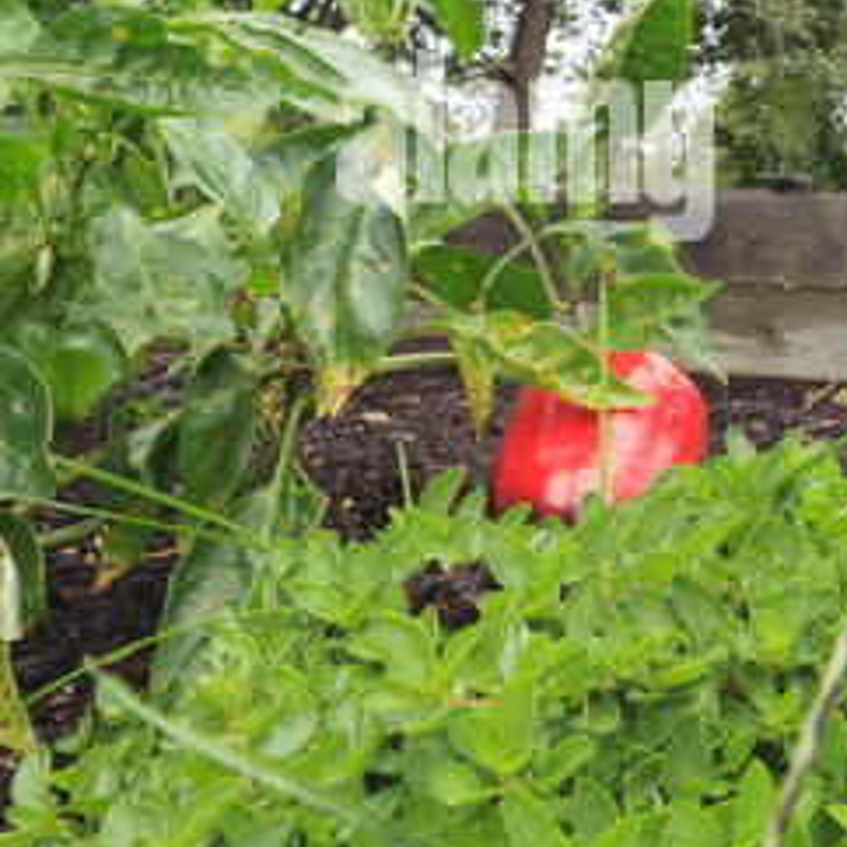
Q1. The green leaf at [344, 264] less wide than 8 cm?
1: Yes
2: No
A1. 1

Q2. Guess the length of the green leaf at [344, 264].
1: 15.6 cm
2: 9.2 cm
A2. 2

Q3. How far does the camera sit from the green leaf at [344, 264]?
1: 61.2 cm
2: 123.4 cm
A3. 1

